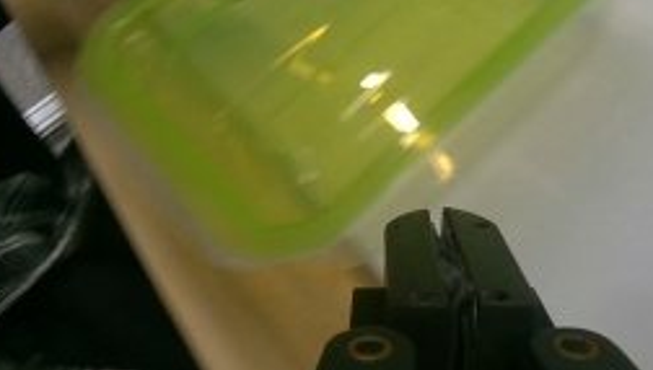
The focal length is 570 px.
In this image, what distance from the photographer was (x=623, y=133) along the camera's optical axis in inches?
6.61

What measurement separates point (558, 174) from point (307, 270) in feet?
0.273

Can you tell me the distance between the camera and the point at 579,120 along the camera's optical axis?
0.174 m

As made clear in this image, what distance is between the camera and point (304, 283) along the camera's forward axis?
17.2 centimetres

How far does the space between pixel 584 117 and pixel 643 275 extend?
0.182 ft

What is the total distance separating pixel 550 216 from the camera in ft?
0.532

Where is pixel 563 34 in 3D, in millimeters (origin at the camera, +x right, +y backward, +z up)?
(82, -191, 52)

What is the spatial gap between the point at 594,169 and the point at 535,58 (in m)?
0.047

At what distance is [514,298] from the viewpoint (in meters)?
0.072

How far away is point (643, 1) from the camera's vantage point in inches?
7.36

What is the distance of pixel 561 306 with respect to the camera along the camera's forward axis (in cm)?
14.9

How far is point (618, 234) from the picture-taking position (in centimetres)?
15.3

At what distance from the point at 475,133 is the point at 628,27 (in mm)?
64

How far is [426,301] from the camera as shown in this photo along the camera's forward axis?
0.075m

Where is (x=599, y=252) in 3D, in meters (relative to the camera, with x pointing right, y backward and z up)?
(0.078, -0.152, -0.019)

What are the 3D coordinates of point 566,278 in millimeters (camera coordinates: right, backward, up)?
(68, -152, -26)
